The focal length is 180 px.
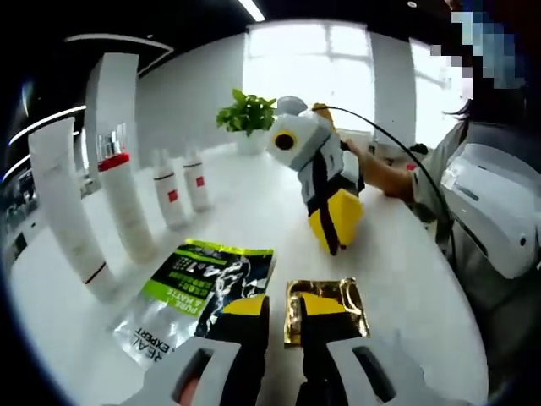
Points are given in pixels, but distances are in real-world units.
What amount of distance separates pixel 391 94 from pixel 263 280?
2669mm

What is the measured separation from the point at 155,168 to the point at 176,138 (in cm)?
298.4

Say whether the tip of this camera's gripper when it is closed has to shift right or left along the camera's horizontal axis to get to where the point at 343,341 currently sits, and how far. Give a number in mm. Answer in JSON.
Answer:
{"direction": "right", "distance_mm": 28}

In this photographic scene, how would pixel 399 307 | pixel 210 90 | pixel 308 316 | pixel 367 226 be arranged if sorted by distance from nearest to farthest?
pixel 308 316 → pixel 399 307 → pixel 367 226 → pixel 210 90

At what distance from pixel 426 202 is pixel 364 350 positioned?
0.365m

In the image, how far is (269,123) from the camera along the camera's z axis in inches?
35.18

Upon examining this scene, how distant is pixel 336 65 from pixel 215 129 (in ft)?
6.389

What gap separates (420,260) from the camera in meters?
0.165

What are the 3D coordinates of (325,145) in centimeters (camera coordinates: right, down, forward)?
(5.3, -8.1, 19.7)

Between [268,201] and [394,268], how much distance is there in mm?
237

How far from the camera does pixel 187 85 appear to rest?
2040mm

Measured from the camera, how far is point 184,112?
224.3 cm

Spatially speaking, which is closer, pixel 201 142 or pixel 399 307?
pixel 399 307

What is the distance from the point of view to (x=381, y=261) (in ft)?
0.573

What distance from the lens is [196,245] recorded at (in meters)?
0.198

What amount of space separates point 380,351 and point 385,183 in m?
0.354

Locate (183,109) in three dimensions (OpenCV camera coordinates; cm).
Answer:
(-156.1, -166.9, 222.1)

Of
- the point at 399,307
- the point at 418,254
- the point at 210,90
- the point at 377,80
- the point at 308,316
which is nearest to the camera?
the point at 308,316

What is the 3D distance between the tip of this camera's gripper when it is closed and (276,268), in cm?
5.2

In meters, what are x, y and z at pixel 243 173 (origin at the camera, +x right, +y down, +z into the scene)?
(-0.108, -0.118, 0.521)

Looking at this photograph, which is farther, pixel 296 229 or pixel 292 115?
pixel 296 229

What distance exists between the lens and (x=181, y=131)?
7.824ft

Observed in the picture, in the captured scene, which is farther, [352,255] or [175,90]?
[175,90]

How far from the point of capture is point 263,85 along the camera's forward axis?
1.997 meters

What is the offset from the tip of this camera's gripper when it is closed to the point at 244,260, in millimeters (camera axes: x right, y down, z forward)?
(-34, -2, 53)

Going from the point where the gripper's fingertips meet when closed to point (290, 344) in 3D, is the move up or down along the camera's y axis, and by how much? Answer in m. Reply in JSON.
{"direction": "down", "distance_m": 0.042}

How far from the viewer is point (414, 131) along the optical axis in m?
1.765
